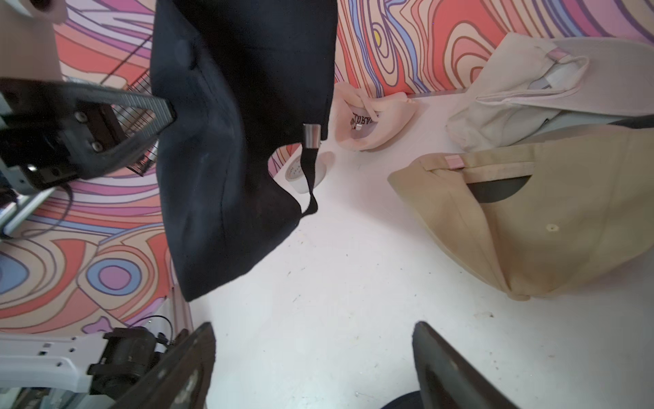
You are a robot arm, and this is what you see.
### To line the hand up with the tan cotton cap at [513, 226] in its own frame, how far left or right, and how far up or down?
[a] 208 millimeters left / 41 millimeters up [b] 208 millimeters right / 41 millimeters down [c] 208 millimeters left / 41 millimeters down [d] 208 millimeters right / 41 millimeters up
b

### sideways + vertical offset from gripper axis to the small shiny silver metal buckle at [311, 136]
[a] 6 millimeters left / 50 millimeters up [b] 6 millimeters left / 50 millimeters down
a

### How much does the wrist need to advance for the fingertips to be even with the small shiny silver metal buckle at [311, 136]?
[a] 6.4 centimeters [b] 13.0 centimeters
b

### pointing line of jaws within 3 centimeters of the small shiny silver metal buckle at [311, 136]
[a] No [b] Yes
a

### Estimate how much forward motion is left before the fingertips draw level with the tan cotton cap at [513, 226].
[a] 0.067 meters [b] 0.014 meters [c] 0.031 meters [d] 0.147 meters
d

